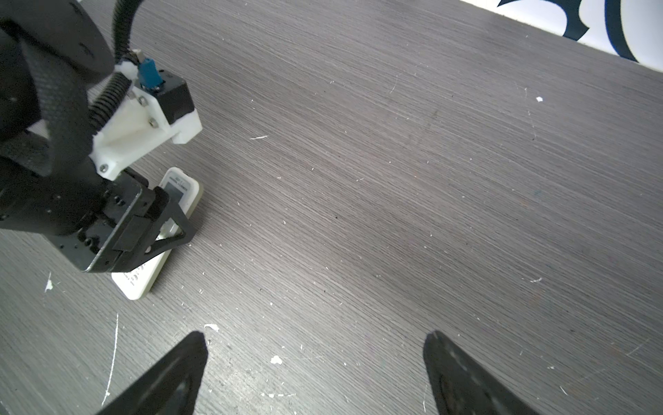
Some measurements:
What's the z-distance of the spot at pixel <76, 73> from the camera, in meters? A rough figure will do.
It's about 0.10 m away.
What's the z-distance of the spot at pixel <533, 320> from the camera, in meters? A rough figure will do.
It's about 0.23 m away.
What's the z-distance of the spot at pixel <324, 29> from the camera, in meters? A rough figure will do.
It's about 0.35 m away.
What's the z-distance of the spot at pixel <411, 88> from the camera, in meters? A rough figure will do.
It's about 0.31 m away.
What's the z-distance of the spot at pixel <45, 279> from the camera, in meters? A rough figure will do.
It's about 0.27 m away.
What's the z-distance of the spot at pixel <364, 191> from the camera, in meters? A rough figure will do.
It's about 0.27 m away.
